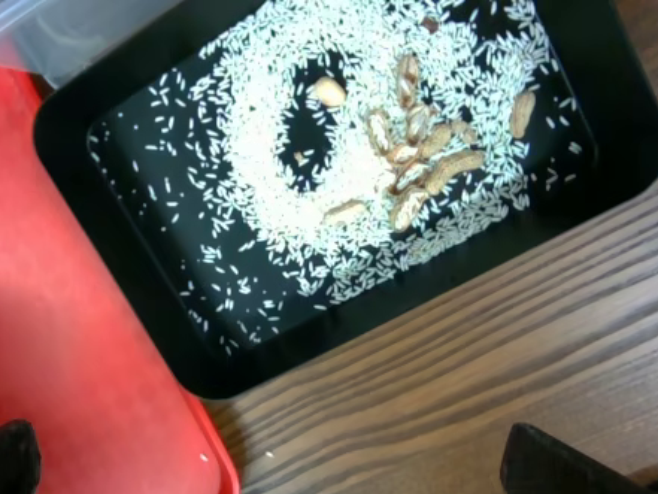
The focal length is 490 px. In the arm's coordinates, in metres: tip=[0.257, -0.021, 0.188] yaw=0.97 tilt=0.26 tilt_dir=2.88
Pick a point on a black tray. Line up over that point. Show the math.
Black tray: pixel (621, 132)
Going straight down, the gripper lands at: (300, 266)
Gap right in the image ~ 0.159 m
Gap up in the image ~ 0.076 m
Image right, in the arm's axes = (cos(yaw), sin(yaw)) = (cos(0.97), sin(0.97)) = (0.565, 0.825)
Image up, in the arm's axes = (-sin(yaw), cos(yaw)) = (-0.825, 0.565)
Move = gap right * image right + gap up * image up = 0.159 * (0.565, 0.825) + 0.076 * (-0.825, 0.565) = (0.027, 0.174) m
Target = tip + move = (0.257, -0.021) + (0.027, 0.174) = (0.284, 0.153) m
Distance to move = sqrt(0.027**2 + 0.174**2) = 0.176 m
Lined up before the move (within 0.02 m)? 0.176 >= 0.02, so no
